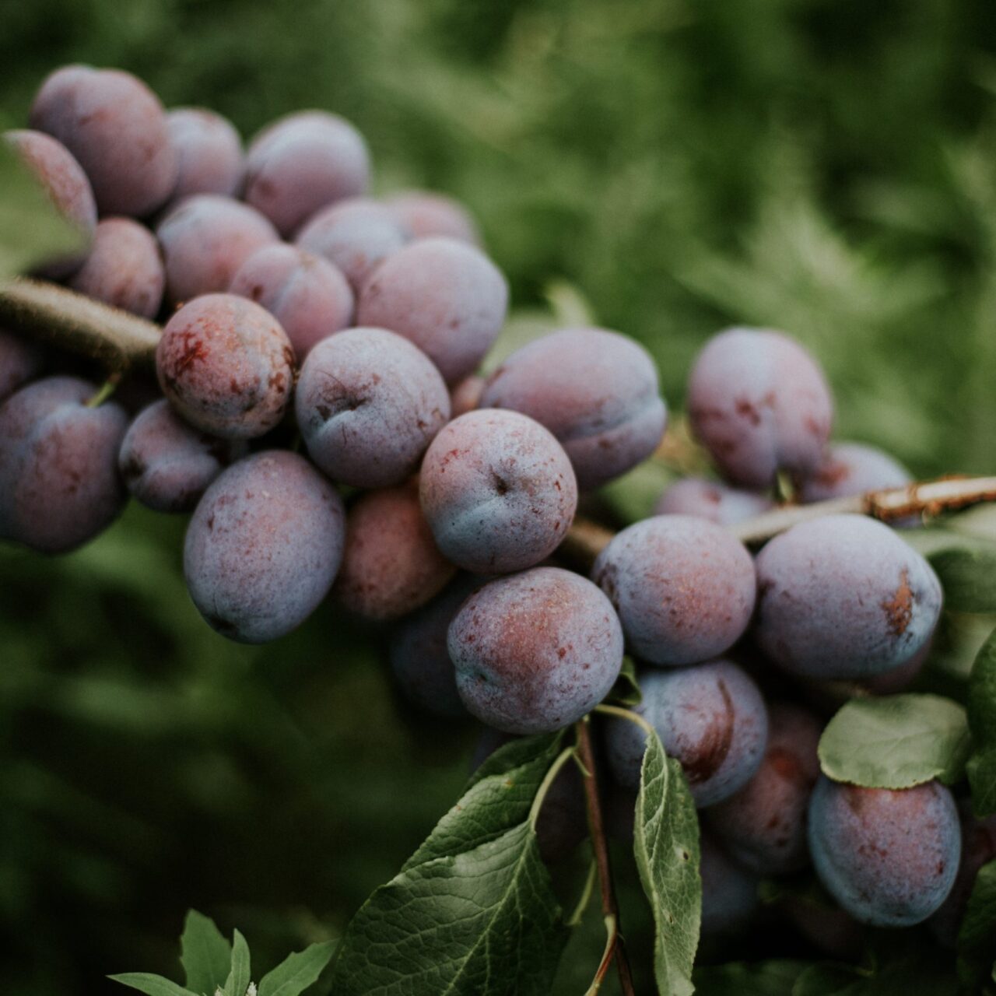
[request] How far away from the viewer does the leaf stem located at (548, 783) sit?
A. 7.6 in
B. 5.1 in
C. 11.2 in
D. 3.5 in
[reply] C. 11.2 in
[request] How far from the camera would you say the unripe plum located at (843, 598) is?
A. 11.1 in
B. 6.9 in
C. 18.0 in
D. 29.1 in
[reply] A. 11.1 in
[request] What is the distance between the leaf stem located at (548, 783) and the serrated green leaf located at (493, 797), measured point to point? Report lengths in inches.
[reply] 0.5 in
[request] Estimate the real-world distance between the unripe plum located at (843, 598) and the plum with brown blemish located at (263, 546).
A. 4.9 in
B. 8.9 in
[reply] A. 4.9 in
[request] Measure pixel (958, 649) to pixel (664, 832), straight line.
A. 1.0 in
B. 4.2 in
C. 2.1 in
D. 8.4 in
[reply] B. 4.2 in
